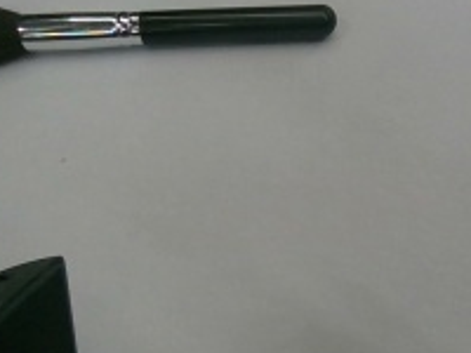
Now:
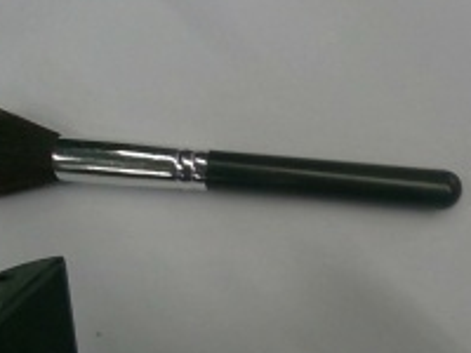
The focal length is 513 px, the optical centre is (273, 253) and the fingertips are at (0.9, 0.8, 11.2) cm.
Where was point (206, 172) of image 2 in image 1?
[140, 27]
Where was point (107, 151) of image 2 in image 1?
[60, 19]
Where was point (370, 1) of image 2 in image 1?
out of view
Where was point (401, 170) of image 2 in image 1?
[288, 6]
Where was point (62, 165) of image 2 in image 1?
[27, 35]
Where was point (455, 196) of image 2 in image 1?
[332, 24]
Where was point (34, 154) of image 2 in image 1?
[3, 34]
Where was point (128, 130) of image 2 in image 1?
[73, 0]
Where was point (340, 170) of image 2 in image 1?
[242, 11]
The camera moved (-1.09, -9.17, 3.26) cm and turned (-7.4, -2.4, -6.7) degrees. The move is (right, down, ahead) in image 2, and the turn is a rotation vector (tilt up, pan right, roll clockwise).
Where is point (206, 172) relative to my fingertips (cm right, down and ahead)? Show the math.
In image 1: (140, 27)
Lens distortion: small
Corrected for the turn = (140, 27) rotated by (7.4, 2.4, 6.7) degrees = (187, -69)
Parallax in y = -69 - 172 = -241 px
Pixels from centre = -69 - 253 = -322 px
Depth = (focal length * move down - pixels from centre * move ahead) / parallax = (513 * (-9.17) - (-322) * 3.26) / (-241) = (-4704.21 - (-1049.72)) / (-241) = -3654.49 / (-241) = 15.2 cm
Right of the camera = (x - centre x) * depth / focal length = (206 - 273) * 15.2 / 513 = -2.0 cm
Down from the camera = (y - centre y) * depth / focal length = (172 - 253) * 15.2 / 513 = -2.4 cm
Offset = (right, down, depth) - fingertips = (-2.0, -2.4, 15.2) - (0.9, 0.8, 11.2) = (-2.9, -3.2, 4.0) cm
Would closing now pinch that exact spot? no
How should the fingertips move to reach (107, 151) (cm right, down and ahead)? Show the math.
In image 1: (60, 19)
Lens distortion: small
Corrected for the turn = (60, 19) rotated by (7.4, 2.4, 6.7) degrees = (104, -86)
Parallax in y = -86 - 151 = -237 px
Pixels from centre = -86 - 253 = -339 px
Depth = (focal length * move down - pixels from centre * move ahead) / parallax = (513 * (-9.17) - (-339) * 3.26) / (-237) = (-4704.21 - (-1105.14)) / (-237) = -3599.07 / (-237) = 15.2 cm
Right of the camera = (x - centre x) * depth / focal length = (107 - 273) * 15.2 / 513 = -4.9 cm
Down from the camera = (y - centre y) * depth / focal length = (151 - 253) * 15.2 / 513 = -3.0 cm
Offset = (right, down, depth) - fingertips = (-4.9, -3.0, 15.2) - (0.9, 0.8, 11.2) = (-5.8, -3.8, 4.0) cm
Would closing now pinch that exact spot? no
